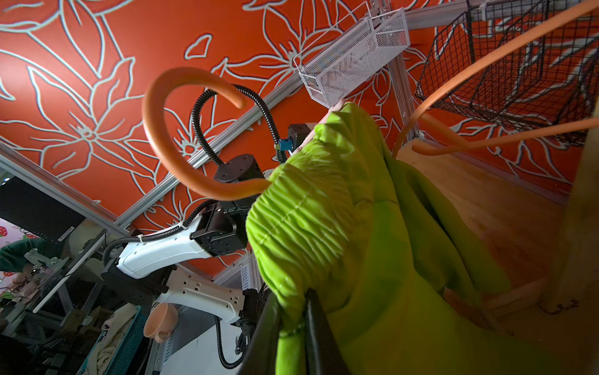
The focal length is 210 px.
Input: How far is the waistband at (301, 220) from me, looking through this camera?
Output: It's about 9.2cm away.
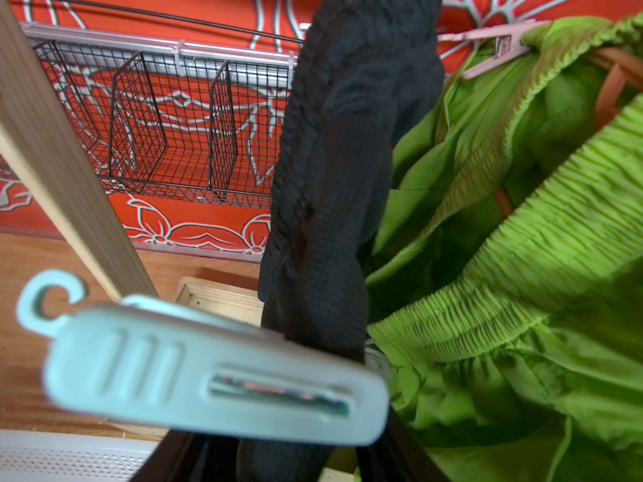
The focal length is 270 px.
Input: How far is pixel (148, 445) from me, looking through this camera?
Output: It's about 30.8cm away.
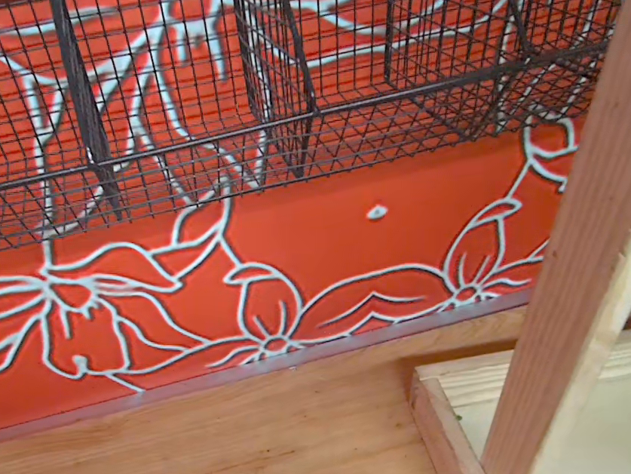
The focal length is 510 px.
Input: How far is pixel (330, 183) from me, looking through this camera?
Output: It's about 48.7cm away.
